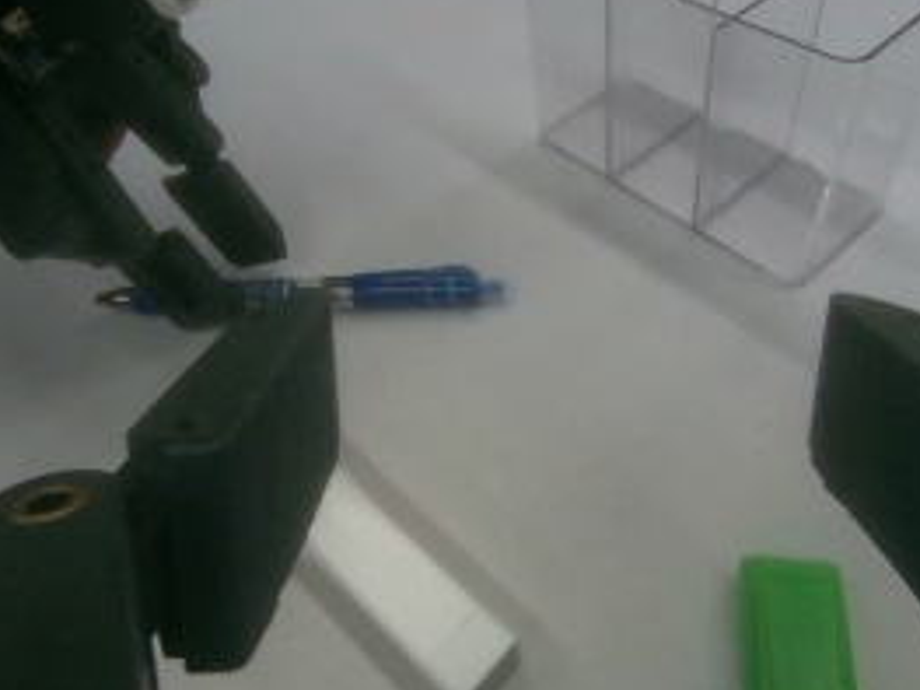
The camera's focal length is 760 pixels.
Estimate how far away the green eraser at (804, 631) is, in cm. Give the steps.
Real size ≈ 2.3 cm
Edge pixels: (738, 636), (847, 629)
Size in the image = √((847 - 738)² + (636 - 629)²) = 109 px
Distance = focal length · real size / size in the image = 760 · 2.3 / 109 = 16.0 cm
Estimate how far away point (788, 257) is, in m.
0.247
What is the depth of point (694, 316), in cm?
24.9
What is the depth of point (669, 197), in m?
0.274
